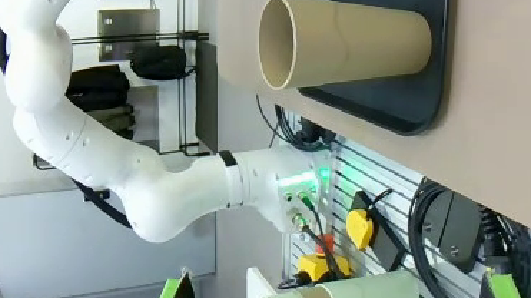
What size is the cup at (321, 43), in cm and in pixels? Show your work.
Physical size ≈ 17.2 cm
Endpoints: (258, 43), (431, 43)
Apparent size = 431 - 258 = 173 px
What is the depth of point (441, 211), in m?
0.72
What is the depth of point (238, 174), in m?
0.98
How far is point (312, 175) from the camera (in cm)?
101.2
